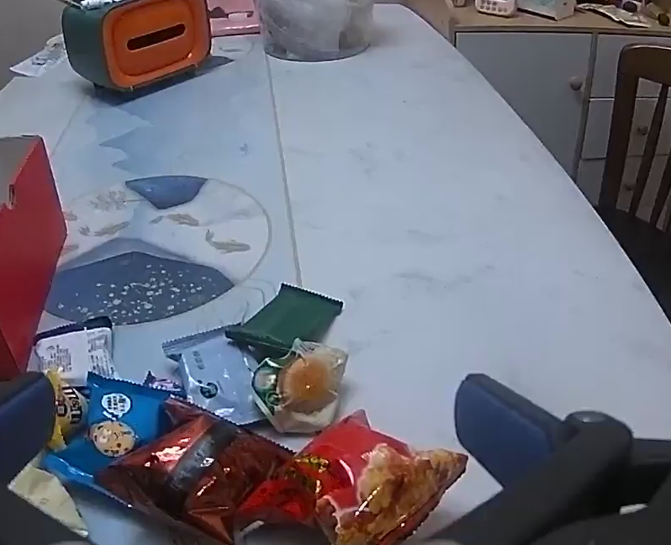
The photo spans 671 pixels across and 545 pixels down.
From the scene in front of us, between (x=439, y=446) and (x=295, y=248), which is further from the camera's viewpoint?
(x=295, y=248)

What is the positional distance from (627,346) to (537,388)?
89 mm

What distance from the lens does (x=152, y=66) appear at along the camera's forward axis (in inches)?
32.99

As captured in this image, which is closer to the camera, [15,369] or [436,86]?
[15,369]

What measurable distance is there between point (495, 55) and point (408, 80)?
10.90 inches

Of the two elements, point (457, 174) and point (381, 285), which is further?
point (457, 174)

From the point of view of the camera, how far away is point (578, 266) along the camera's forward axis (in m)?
0.52

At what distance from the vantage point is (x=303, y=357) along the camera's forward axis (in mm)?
395

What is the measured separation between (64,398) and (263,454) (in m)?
0.14

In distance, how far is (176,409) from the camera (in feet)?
1.20

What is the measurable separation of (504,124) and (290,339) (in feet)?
1.50

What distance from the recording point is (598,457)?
81 mm

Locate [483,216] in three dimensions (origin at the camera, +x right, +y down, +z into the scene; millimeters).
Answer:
(141, -51, 582)

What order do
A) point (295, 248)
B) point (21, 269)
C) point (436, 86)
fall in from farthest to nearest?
point (436, 86), point (295, 248), point (21, 269)

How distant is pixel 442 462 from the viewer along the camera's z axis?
1.031ft

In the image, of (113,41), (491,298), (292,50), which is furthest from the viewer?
(292,50)

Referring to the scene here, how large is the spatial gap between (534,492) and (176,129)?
74.5 cm

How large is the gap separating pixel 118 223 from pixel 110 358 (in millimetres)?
207

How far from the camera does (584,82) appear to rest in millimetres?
1092

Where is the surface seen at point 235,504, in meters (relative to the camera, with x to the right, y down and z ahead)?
(-0.050, 0.122, 0.309)

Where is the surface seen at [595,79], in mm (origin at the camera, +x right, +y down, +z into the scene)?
(509, -358, 1091)

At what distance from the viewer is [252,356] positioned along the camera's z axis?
1.392 feet

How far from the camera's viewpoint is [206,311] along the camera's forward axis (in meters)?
0.48
